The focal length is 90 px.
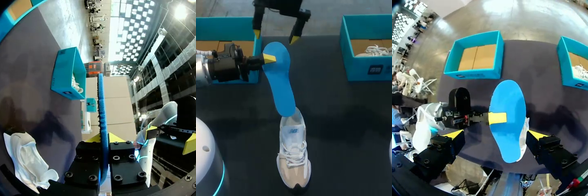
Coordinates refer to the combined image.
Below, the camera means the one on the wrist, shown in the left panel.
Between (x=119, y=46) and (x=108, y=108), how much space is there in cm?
672.5

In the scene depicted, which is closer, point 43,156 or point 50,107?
point 43,156

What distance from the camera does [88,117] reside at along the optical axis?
1.863 metres

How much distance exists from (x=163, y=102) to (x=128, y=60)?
5.506 meters

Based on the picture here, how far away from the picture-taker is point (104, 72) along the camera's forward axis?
163.43 inches

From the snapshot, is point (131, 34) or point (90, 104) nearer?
point (90, 104)

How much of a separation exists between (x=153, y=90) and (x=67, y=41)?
6387 millimetres

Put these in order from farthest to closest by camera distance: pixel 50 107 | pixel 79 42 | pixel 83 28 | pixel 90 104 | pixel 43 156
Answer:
pixel 83 28 > pixel 79 42 > pixel 90 104 > pixel 50 107 > pixel 43 156

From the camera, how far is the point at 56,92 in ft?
1.745

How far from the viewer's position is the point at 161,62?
4481 millimetres

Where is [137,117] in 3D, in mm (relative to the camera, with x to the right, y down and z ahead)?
(3686, 1792, 7392)

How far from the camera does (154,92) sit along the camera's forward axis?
581.7cm

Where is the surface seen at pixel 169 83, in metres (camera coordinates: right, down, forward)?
(4.685, -1.032, 4.148)

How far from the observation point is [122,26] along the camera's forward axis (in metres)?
4.750

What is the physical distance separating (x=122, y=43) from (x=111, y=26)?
1.965 m

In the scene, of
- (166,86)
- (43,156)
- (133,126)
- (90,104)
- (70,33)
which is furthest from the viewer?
(166,86)

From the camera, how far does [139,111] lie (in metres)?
7.374

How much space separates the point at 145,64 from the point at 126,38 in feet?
9.451

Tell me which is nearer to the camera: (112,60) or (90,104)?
(90,104)

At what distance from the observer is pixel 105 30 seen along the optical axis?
548.7cm

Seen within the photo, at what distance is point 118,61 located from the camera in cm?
787.1

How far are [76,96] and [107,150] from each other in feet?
1.992

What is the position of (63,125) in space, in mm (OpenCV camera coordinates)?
(-261, 205, 594)
